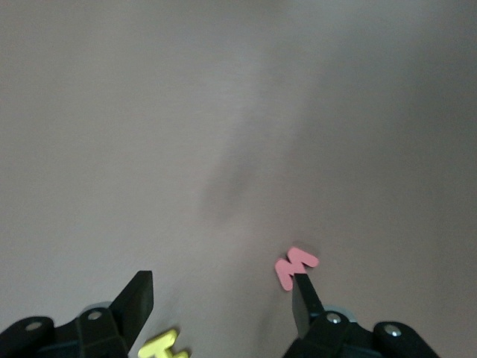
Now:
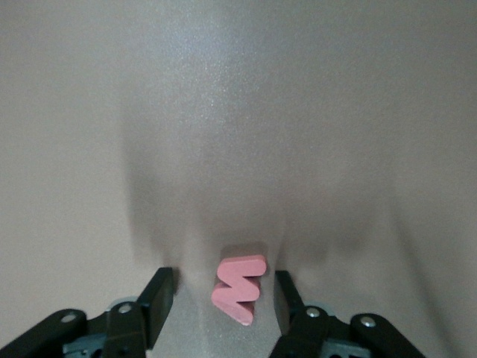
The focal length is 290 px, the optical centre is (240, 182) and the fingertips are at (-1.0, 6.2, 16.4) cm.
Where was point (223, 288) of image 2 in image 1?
[285, 262]
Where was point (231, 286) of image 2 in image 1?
[291, 263]
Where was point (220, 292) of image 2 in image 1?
[282, 264]
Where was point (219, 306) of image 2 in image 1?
[277, 273]
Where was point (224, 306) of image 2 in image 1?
[281, 273]
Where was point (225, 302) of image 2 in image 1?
[282, 271]
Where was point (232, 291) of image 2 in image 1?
[290, 266]
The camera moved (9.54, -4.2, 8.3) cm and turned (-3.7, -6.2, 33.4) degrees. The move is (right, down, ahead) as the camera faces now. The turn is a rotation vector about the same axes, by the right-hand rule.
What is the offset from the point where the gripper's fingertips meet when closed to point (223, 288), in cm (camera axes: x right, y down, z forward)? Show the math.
In image 1: (285, 262)
Lens distortion: small
Corrected for the turn = (285, 262) rotated by (3.7, 6.2, -33.4) degrees = (348, 198)
Disparity in x = 348 - 223 = 125 px
Pixels from centre = 348 - 240 = 108 px
Depth = (focal length * move right - pixels from centre * move ahead) / disparity = (290 * 9.54 - 108 * 8.3) / 125 = (2766.6 - 896.4) / 125 = 1870.2 / 125 = 15.0 cm
Right of the camera = (x - centre x) * depth / focal length = (223 - 240) * 15.0 / 290 = -0.9 cm
Down from the camera = (y - centre y) * depth / focal length = (288 - 182) * 15.0 / 290 = 5.5 cm
Offset = (right, down, depth) - fingertips = (-0.9, 5.5, 15.0) - (-1.0, 6.2, 16.4) = (0.1, -0.7, -1.4) cm
Is that point where the fingertips would close? yes
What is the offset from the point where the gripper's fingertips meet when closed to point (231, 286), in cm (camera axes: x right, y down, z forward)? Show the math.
In image 1: (291, 263)
Lens distortion: small
Corrected for the turn = (291, 263) rotated by (3.7, 6.2, -33.4) degrees = (354, 195)
Disparity in x = 354 - 231 = 123 px
Pixels from centre = 354 - 240 = 114 px
Depth = (focal length * move right - pixels from centre * move ahead) / disparity = (290 * 9.54 - 114 * 8.3) / 123 = (2766.6 - 946.2) / 123 = 1820.4 / 123 = 14.8 cm
Right of the camera = (x - centre x) * depth / focal length = (231 - 240) * 14.8 / 290 = -0.5 cm
Down from the camera = (y - centre y) * depth / focal length = (286 - 182) * 14.8 / 290 = 5.3 cm
Offset = (right, down, depth) - fingertips = (-0.5, 5.3, 14.8) - (-1.0, 6.2, 16.4) = (0.5, -0.9, -1.6) cm
Is that point where the fingertips would close? maybe
